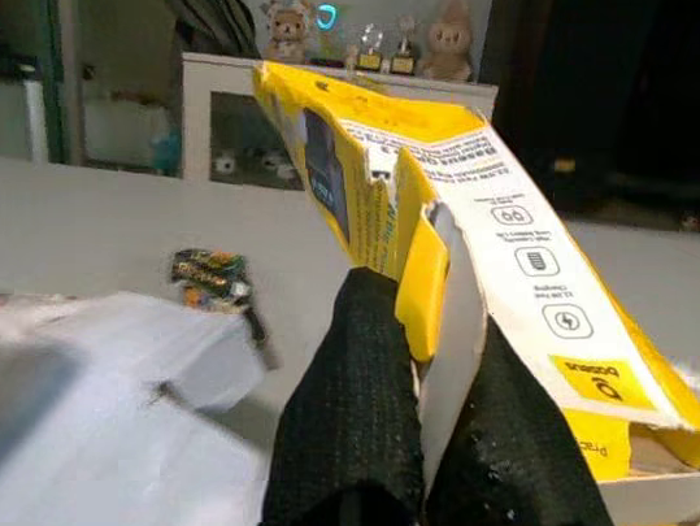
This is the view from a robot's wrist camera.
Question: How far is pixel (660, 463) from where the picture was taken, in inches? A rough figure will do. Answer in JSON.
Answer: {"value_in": 4}

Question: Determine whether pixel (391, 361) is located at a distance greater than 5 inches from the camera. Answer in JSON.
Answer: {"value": false}

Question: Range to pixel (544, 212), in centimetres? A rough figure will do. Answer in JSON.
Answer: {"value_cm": 16}

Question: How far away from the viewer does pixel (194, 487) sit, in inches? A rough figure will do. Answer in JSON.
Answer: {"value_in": 7}

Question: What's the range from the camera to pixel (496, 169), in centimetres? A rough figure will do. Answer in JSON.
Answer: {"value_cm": 17}

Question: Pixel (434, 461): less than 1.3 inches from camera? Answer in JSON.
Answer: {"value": false}

